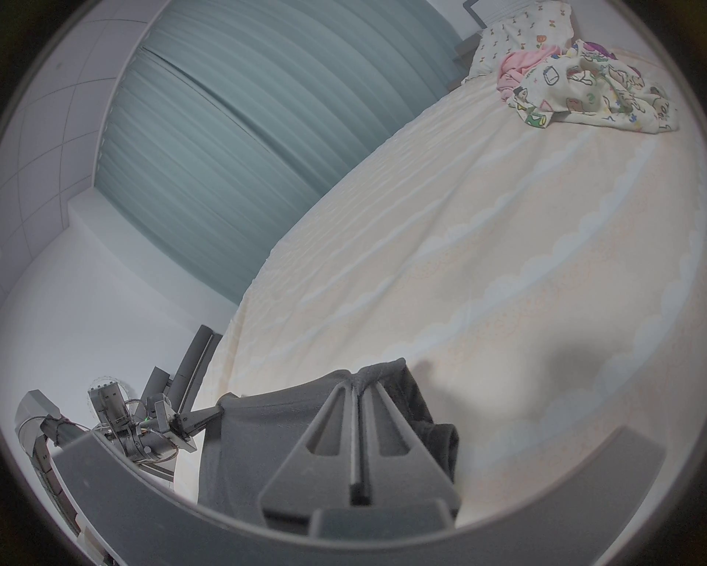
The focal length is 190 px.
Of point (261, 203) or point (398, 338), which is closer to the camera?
point (398, 338)

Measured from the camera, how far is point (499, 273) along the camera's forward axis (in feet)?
0.36

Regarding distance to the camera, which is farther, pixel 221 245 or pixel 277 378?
pixel 221 245

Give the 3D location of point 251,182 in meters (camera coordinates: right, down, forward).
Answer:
(-0.816, -0.807, 1.307)

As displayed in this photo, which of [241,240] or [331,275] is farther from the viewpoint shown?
[241,240]

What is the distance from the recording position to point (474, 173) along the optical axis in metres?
0.18

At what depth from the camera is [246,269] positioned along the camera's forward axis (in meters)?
1.84

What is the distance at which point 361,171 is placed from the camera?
2.430 ft

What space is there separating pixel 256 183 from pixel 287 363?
5.156ft

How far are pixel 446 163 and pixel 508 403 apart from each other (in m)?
0.32

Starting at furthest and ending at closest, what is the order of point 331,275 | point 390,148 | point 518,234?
point 390,148
point 331,275
point 518,234

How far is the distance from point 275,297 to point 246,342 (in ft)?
0.45

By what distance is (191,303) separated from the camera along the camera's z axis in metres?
1.69

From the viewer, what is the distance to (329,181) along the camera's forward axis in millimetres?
1331

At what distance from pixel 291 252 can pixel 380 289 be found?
573mm

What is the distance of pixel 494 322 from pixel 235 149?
176.2 centimetres

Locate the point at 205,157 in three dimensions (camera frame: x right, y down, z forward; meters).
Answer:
(-1.199, -1.020, 1.122)

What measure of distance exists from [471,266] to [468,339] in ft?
0.19

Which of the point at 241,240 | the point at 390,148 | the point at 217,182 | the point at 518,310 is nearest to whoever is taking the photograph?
the point at 518,310

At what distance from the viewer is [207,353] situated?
1.63 metres

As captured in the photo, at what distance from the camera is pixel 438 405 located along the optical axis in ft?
0.30

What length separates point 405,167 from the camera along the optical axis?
377 millimetres

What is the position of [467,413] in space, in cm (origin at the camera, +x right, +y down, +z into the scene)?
(5.9, 6.7, 7.7)
